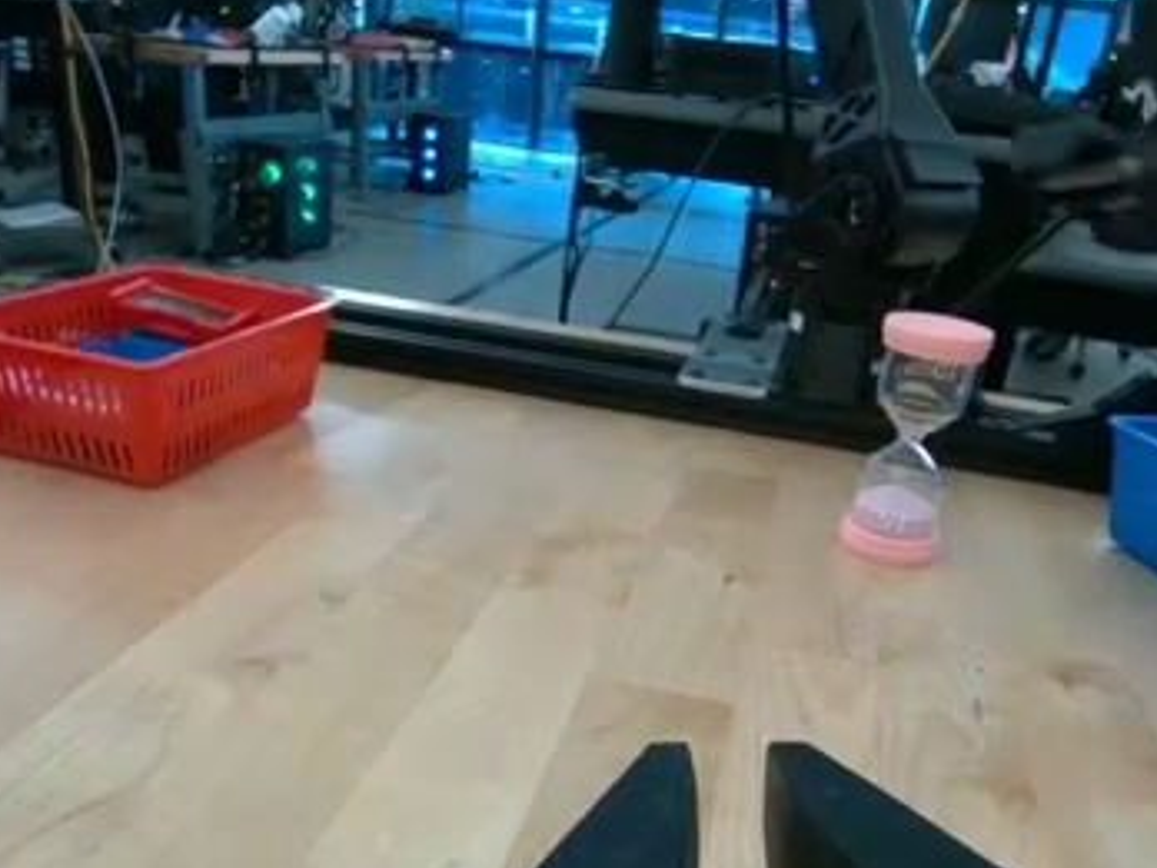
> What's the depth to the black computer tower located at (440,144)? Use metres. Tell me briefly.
Approximately 4.854 metres.
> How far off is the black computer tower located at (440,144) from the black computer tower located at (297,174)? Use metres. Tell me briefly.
Approximately 0.901 metres.
